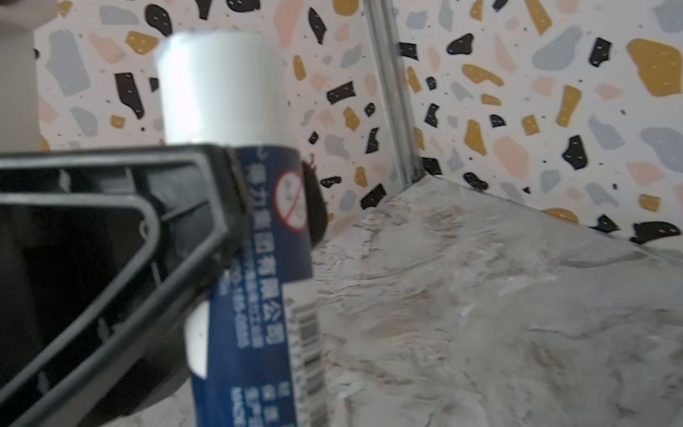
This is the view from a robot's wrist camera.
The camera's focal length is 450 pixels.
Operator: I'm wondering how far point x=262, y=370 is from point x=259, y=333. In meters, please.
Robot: Looks like 0.006 m.
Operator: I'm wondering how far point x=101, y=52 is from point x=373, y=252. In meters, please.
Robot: Looks like 0.454 m.
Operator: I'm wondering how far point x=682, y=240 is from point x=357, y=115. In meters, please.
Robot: Looks like 0.456 m.
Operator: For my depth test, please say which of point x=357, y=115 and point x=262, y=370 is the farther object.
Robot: Point x=357, y=115, I'd say.
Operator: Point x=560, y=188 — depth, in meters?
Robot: I'd estimate 0.647 m.
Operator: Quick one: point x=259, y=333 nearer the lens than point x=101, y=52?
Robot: yep
